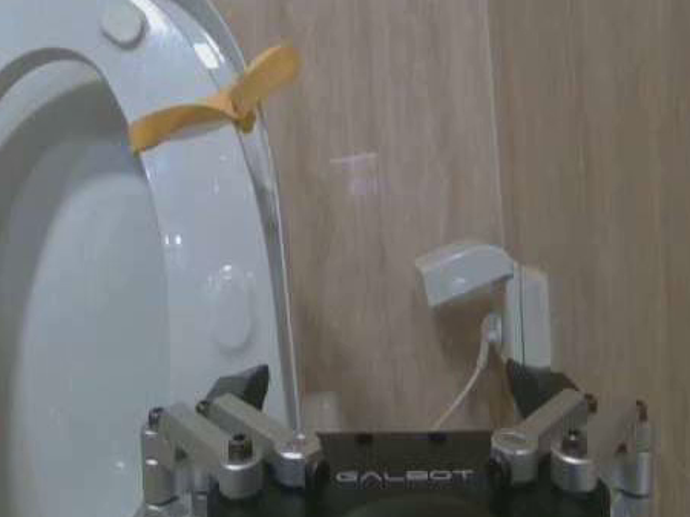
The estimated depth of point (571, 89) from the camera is 0.505 meters.
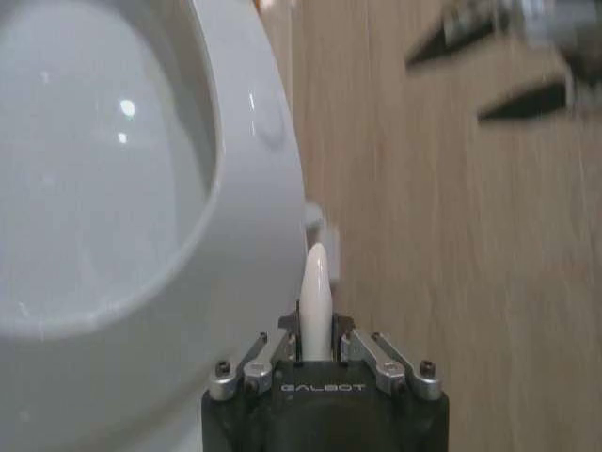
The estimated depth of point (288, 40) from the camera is 0.818 meters.
